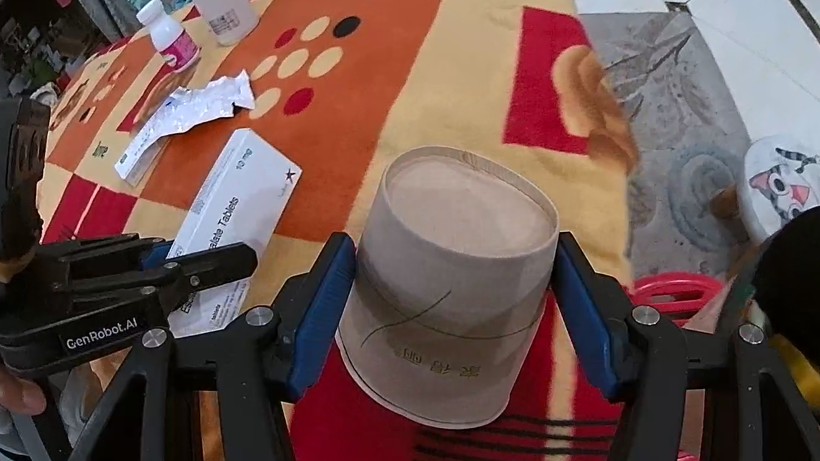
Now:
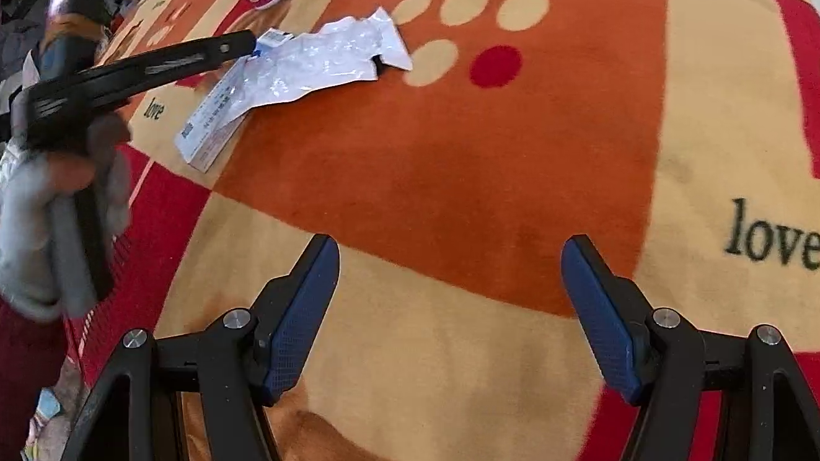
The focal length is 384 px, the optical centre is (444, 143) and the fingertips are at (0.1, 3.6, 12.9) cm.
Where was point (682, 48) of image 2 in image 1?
[420, 71]
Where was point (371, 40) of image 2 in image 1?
[233, 91]
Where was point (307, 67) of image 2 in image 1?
[193, 110]
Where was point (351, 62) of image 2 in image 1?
[219, 106]
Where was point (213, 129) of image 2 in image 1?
[140, 155]
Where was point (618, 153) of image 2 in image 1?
[353, 144]
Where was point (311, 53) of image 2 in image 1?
[196, 101]
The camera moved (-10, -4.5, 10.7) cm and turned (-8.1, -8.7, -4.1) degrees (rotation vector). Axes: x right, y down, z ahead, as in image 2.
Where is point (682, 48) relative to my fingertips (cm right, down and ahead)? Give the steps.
Same point in image 1: (420, 71)
Lens distortion: too large to triangulate
Depth ≈ 17.6 cm
Right of the camera ≈ 13.0 cm
Down from the camera ≈ -5.2 cm
From the fingertips = (right, down, depth) − fingertips = (13.0, -5.2, 17.6) − (0.1, 3.6, 12.9) = (12.9, -8.8, 4.7) cm
If I closed now, would that point be between the fingertips? no
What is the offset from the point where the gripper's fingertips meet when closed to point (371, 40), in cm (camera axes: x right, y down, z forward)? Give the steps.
Same point in image 1: (233, 91)
Lens distortion: too large to triangulate
Depth ≈ 23.6 cm
Right of the camera ≈ -4.7 cm
Down from the camera ≈ -6.6 cm
From the fingertips = (right, down, depth) − fingertips = (-4.7, -6.6, 23.6) − (0.1, 3.6, 12.9) = (-4.8, -10.2, 10.7) cm
If I closed now, would that point be between the fingertips? no
